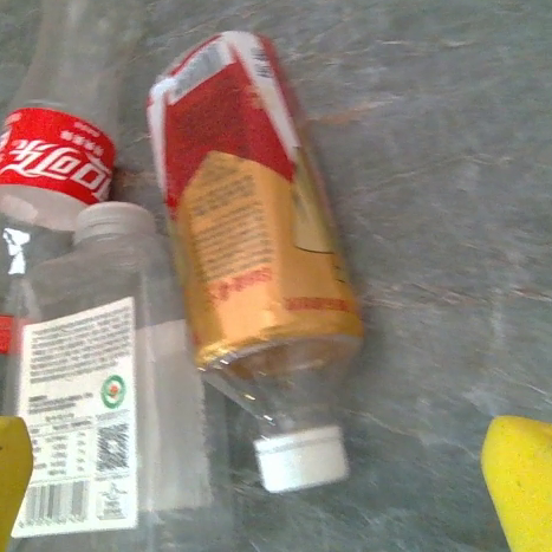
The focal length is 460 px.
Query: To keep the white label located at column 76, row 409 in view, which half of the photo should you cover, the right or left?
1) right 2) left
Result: 1
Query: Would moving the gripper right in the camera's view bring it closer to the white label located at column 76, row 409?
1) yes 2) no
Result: 2
